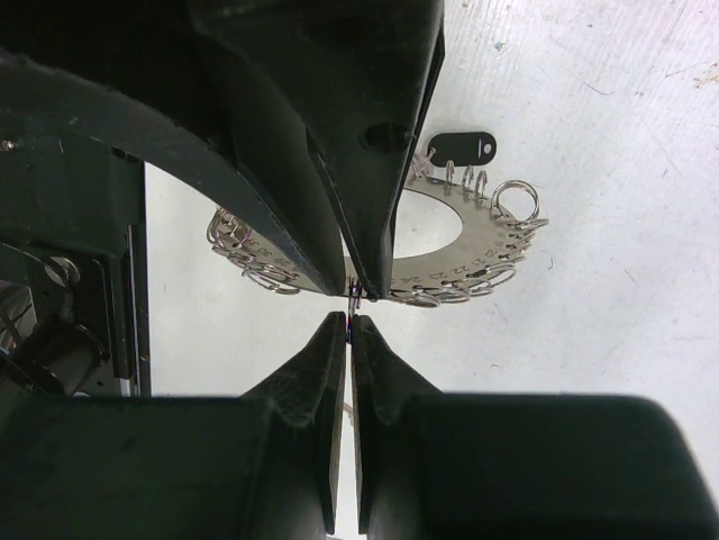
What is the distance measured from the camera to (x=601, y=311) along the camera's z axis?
0.353 meters

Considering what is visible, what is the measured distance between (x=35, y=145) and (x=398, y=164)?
13.99 inches

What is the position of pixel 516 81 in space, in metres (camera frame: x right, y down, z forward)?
(0.100, -0.117, 0.275)

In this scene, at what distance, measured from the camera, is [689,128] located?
27.9cm

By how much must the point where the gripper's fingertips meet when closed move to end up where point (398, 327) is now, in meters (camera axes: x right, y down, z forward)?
(0.038, 0.032, 0.231)

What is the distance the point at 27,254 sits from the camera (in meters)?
0.371

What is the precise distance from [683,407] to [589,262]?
18.8cm

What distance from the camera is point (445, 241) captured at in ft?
1.100

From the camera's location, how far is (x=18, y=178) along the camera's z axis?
1.118 ft

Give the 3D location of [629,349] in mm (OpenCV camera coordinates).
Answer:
(230, 68, 369)

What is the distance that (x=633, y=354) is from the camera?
1.220 ft

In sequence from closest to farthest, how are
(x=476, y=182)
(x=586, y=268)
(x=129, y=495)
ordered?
(x=129, y=495) → (x=476, y=182) → (x=586, y=268)

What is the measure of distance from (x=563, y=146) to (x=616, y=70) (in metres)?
0.052

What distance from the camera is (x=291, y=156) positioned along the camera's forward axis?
104 mm

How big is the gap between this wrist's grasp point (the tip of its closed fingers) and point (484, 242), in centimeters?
7.7

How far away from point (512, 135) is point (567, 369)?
0.216 meters

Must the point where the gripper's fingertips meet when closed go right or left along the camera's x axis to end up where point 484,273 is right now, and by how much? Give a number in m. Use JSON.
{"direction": "right", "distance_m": 0.051}

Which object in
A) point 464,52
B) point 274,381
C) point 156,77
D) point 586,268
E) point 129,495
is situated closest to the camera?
point 129,495

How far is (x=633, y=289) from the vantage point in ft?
1.119

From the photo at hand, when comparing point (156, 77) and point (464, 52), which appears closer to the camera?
point (156, 77)

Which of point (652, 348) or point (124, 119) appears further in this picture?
point (652, 348)

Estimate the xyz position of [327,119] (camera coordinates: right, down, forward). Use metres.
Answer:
(-0.005, -0.023, 0.068)

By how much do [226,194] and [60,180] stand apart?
325mm

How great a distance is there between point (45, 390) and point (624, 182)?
464 mm

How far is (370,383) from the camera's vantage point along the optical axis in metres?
0.086

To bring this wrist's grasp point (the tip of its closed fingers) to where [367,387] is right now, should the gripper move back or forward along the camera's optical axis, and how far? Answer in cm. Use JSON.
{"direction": "back", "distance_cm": 6.5}
